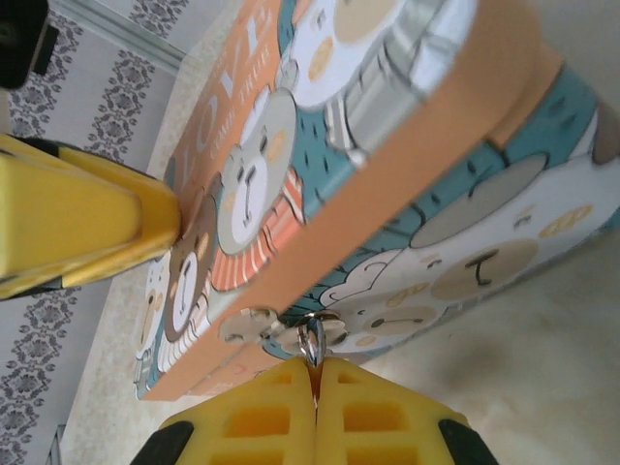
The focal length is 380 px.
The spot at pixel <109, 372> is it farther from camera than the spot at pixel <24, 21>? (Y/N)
Y

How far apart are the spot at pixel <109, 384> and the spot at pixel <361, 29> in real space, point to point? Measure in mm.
Looks like 524 millimeters.

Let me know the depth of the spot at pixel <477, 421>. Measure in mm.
Roughly 115 millimeters from the viewpoint.

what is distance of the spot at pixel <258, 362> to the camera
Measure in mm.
Maybe 127 millimeters.

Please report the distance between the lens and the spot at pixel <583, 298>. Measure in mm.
102 millimeters, roughly.

